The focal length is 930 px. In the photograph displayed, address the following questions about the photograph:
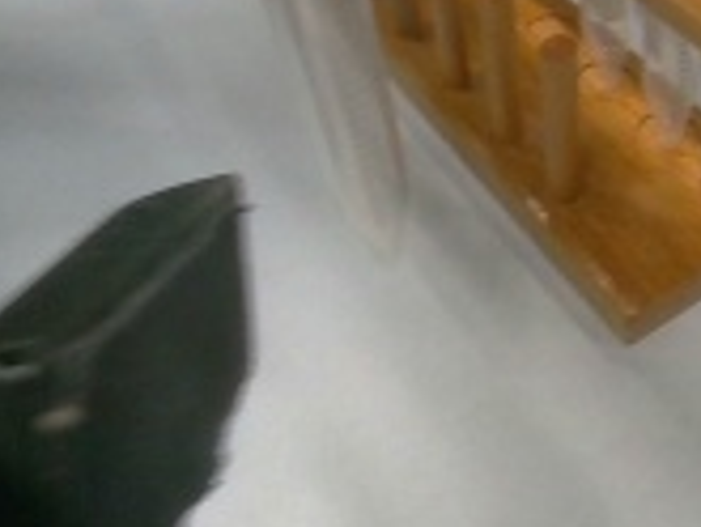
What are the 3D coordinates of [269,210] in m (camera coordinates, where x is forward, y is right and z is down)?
(0.299, -0.024, -0.017)

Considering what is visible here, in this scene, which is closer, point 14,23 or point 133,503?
point 133,503

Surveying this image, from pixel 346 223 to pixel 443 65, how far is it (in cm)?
5.9

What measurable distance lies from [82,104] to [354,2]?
0.733 feet

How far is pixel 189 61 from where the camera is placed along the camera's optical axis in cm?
35.0

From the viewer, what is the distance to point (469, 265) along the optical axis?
0.273 metres

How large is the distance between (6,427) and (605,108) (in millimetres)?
241

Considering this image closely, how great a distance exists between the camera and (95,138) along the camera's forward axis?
0.333 meters

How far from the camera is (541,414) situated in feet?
0.789

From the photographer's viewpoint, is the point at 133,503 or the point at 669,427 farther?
the point at 669,427

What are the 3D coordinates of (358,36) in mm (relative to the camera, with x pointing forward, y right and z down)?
(147, 2, -36)

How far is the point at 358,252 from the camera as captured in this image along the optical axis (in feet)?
0.927

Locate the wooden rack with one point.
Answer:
(626, 70)

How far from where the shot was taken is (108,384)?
72 millimetres

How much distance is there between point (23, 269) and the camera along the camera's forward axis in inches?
11.89

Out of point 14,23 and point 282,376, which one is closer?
point 282,376

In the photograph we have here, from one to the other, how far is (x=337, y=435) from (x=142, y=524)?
0.565ft

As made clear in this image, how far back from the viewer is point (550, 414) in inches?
9.45
